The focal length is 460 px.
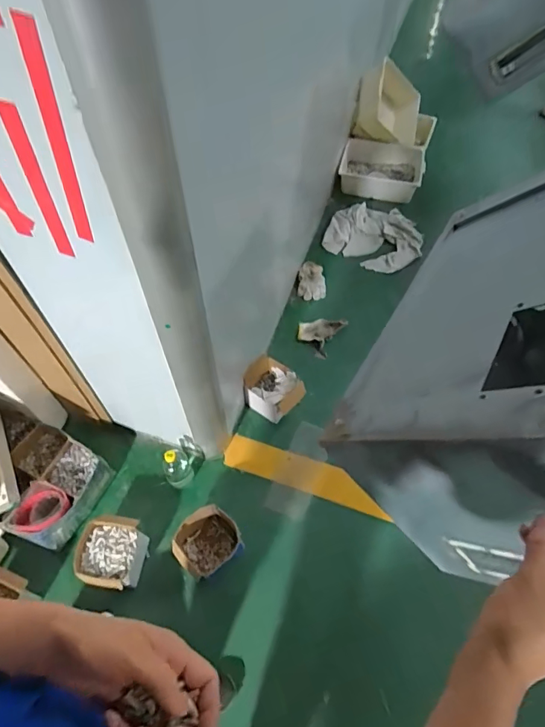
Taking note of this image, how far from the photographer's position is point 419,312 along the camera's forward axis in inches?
26.53

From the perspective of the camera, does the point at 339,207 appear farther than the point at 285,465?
Yes

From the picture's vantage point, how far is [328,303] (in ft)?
5.77

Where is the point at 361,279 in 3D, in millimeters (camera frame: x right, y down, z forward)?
(354, -335, 1838)

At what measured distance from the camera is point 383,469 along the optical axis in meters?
0.54

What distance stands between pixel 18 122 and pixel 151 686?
65.8 cm

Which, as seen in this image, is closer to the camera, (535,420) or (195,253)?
(535,420)

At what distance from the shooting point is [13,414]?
52.63 inches

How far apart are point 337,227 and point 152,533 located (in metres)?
1.41

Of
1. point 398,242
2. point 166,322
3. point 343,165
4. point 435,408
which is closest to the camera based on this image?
point 435,408

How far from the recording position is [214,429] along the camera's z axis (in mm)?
1291

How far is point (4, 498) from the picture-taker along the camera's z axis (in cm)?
109.3

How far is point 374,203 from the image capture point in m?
2.12

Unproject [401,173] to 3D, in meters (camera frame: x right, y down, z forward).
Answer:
(0.609, -0.900, 2.182)

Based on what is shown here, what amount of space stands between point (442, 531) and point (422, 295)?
337mm

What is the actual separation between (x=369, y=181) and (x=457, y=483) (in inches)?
74.95

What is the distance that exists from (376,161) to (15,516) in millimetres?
2036

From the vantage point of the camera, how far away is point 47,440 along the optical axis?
1359 mm

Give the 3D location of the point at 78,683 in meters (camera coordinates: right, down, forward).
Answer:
(-0.139, 0.228, 0.329)

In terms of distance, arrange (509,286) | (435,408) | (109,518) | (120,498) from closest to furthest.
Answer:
(435,408) < (509,286) < (109,518) < (120,498)

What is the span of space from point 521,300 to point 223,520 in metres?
0.97

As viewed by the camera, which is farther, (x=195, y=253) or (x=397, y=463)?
(x=195, y=253)

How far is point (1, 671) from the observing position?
0.33 meters
